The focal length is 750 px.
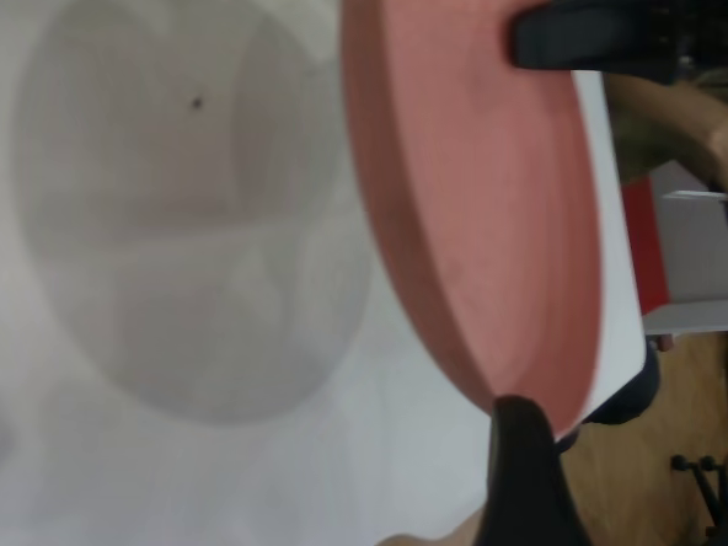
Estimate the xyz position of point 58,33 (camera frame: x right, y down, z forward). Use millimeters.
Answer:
(-116, -91, 294)

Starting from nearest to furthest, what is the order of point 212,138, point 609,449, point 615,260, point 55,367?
point 55,367
point 212,138
point 615,260
point 609,449

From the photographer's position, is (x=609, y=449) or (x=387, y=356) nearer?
(x=387, y=356)

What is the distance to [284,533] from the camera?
350mm

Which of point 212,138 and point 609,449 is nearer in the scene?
point 212,138

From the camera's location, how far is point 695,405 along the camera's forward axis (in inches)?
114.50

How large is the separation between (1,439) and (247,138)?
0.17 m

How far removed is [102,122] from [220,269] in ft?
0.26

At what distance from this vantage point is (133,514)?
29.4 cm

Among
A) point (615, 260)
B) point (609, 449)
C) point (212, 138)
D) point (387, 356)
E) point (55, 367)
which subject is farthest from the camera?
point (609, 449)

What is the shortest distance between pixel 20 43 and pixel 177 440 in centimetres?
16.4

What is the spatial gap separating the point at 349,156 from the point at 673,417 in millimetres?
2618

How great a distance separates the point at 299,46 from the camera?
1.309ft

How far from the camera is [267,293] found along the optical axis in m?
0.36

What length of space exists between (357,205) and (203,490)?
0.578ft

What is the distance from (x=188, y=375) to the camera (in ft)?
1.05

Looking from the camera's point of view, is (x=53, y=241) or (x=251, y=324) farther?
(x=251, y=324)

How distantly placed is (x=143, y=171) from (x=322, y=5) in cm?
16.2

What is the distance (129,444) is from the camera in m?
0.30

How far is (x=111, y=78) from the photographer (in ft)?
1.01

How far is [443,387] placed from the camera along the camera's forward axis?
46.5 cm

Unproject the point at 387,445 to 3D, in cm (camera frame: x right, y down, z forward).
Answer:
(1.3, 9.6, 41.7)

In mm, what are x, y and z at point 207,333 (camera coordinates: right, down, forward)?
(-68, 27, 330)
